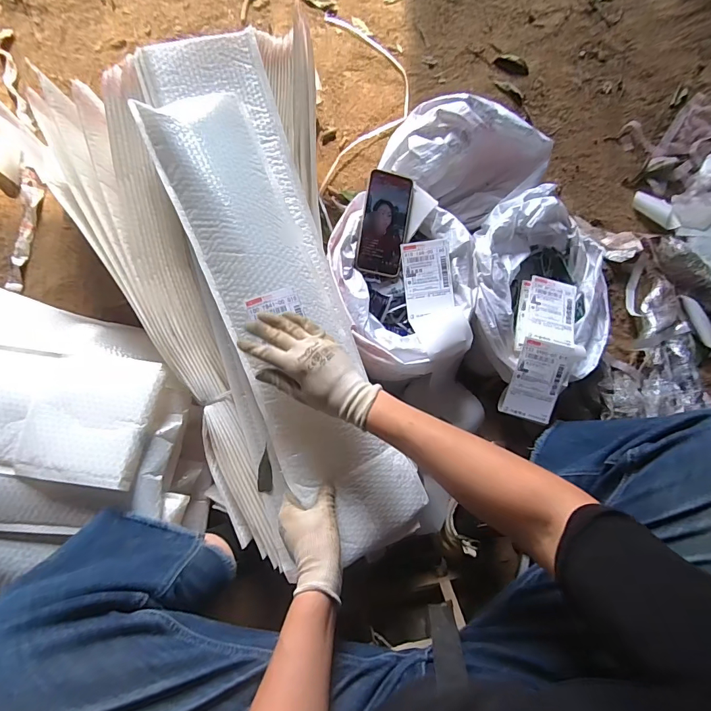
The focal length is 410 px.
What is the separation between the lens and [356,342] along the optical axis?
0.615 m

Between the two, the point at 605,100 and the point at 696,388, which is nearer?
the point at 696,388

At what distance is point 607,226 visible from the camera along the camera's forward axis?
2.834 feet

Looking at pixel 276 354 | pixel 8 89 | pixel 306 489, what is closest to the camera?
pixel 276 354

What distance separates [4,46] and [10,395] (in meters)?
0.710

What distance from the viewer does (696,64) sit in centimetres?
89.6

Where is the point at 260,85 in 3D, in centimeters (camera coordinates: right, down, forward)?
(-14.8, -42.0, 63.1)

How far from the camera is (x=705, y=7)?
3.018 feet

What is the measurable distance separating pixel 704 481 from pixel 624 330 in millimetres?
519

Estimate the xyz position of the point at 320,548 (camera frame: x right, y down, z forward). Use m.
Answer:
(-0.039, 0.213, 0.447)

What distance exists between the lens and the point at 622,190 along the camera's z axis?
2.850 feet

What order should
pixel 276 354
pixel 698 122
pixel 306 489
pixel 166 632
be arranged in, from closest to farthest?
pixel 166 632 → pixel 276 354 → pixel 306 489 → pixel 698 122

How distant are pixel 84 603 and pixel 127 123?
61.2 centimetres

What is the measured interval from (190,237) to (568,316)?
1.942 feet

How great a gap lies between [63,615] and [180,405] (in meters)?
0.313

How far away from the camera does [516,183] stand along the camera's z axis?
78.4 cm

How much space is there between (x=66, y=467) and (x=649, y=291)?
1068 mm

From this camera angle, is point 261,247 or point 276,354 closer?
point 276,354

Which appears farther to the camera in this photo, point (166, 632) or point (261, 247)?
point (261, 247)

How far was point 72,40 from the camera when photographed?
79.4 centimetres

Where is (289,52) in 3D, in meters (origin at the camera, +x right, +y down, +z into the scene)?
(-0.107, -0.493, 0.661)

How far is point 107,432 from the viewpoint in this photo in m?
0.545

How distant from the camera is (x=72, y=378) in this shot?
0.581 metres
